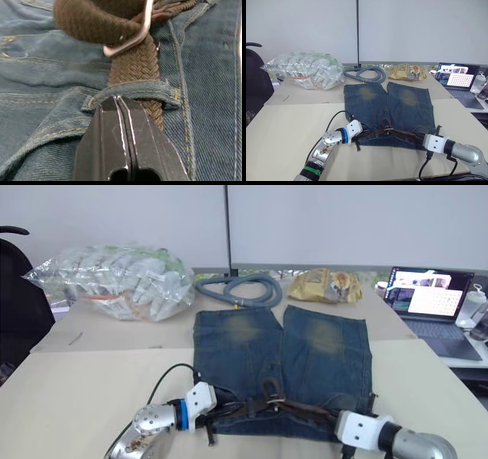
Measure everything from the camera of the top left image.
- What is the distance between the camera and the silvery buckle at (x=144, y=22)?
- 13.2 centimeters
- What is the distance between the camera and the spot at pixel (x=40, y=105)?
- 14.4 centimeters
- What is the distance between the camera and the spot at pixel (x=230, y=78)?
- 14.1 centimeters
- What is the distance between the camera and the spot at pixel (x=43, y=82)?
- 15.7 centimeters
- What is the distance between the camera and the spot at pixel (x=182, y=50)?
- 14.7 centimeters
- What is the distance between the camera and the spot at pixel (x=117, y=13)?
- 13.4 centimeters
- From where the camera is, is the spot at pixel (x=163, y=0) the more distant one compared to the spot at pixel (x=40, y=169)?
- Yes
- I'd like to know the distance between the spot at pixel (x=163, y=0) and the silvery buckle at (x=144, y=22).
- 5.4 centimeters
